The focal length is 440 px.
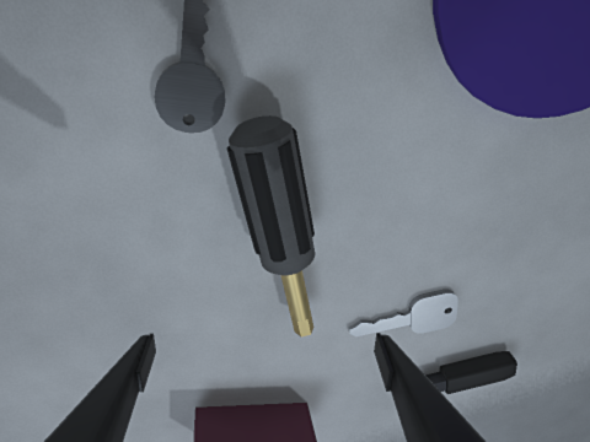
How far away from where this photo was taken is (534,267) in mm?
218

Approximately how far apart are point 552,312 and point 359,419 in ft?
0.385

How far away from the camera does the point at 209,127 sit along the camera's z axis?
149 millimetres

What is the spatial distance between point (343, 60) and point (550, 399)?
0.817 feet

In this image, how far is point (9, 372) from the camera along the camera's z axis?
19.0cm

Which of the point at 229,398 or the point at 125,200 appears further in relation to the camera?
the point at 229,398

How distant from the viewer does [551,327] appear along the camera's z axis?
243 mm

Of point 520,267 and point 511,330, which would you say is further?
point 511,330

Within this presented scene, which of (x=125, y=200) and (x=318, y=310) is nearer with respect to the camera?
(x=125, y=200)

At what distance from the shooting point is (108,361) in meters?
0.198

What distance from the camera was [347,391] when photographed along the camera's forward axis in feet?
0.787

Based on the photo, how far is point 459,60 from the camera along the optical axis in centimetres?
15.4

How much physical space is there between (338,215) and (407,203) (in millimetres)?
29

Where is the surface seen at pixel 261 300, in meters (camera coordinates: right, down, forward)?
(-0.015, 0.035, 0.196)

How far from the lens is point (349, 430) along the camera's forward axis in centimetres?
25.8

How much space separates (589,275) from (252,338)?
0.552 feet

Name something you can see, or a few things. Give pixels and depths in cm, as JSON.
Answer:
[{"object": "block", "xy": [255, 424], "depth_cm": 22.2}, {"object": "screwdriver", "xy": [275, 205], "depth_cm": 14.8}, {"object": "plug", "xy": [475, 372], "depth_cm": 23.6}, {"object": "key", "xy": [191, 79], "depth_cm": 14.0}]

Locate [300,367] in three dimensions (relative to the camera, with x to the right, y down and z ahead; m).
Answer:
(0.002, 0.074, 0.224)
